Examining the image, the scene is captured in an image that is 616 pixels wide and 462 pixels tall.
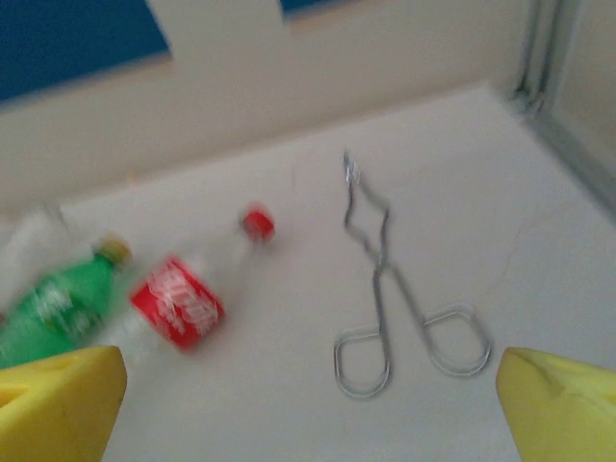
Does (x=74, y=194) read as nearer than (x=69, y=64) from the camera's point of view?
No

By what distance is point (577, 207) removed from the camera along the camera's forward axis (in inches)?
11.95

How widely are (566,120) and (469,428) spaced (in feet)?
1.17

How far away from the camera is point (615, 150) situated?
1.187 ft

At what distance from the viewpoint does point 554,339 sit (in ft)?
0.80

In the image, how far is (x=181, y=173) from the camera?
18.97 inches

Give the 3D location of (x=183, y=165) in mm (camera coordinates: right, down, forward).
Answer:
(-165, -89, 507)

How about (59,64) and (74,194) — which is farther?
(74,194)

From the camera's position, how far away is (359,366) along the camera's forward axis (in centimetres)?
26.5

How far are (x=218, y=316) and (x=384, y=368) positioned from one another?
132 millimetres

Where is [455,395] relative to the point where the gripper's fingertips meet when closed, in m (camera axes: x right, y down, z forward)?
(0.093, 0.070, 0.143)

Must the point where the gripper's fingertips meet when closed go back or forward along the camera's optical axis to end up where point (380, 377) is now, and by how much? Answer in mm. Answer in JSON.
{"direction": "forward", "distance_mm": 162}

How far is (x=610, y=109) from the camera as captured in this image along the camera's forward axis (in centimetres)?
36.1

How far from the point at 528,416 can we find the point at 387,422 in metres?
0.17

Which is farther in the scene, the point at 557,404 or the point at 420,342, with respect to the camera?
the point at 420,342

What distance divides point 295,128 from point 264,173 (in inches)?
3.39

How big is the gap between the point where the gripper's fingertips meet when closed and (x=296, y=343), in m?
0.20

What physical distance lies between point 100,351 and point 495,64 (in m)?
0.50

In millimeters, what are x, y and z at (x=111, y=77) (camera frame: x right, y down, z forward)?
(-216, -170, 416)

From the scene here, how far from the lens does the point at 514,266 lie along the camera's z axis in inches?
11.20

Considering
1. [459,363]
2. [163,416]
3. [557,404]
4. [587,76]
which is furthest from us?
[587,76]

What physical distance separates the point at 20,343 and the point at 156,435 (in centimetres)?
13.2

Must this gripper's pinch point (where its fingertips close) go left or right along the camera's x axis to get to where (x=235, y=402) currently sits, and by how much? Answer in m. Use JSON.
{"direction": "left", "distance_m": 0.052}

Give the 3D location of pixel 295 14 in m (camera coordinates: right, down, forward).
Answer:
(-0.010, -0.223, 0.387)

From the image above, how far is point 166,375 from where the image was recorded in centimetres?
29.8

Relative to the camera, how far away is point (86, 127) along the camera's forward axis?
0.46 m

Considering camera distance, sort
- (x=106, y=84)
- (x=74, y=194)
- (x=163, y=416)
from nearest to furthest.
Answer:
(x=163, y=416) → (x=106, y=84) → (x=74, y=194)
